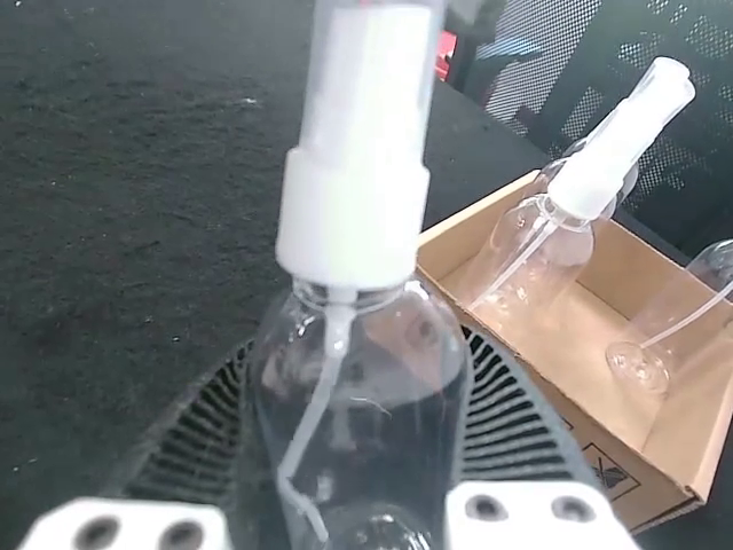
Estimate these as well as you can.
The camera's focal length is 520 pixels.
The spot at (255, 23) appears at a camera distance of 51.0 cm.
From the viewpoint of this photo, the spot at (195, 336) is 24.2 cm away.
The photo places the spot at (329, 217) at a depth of 8.7 cm.
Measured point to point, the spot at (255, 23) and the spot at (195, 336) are 38.2 cm apart.
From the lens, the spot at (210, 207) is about 30.7 cm away.
